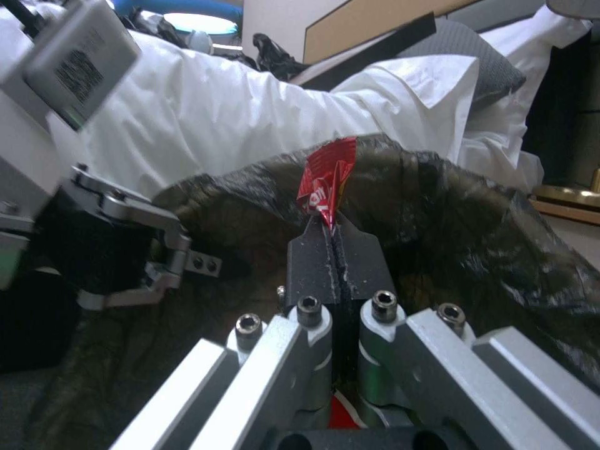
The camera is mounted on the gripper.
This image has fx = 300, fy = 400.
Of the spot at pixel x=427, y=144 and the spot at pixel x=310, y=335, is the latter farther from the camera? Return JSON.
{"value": false}
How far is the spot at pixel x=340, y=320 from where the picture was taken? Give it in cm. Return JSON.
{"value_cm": 10.3}
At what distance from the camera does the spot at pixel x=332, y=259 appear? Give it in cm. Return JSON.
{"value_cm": 11.8}
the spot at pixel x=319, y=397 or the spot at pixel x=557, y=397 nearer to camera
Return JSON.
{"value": "spot at pixel x=557, y=397"}
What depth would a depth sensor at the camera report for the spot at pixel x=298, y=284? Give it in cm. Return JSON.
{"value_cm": 10.6}
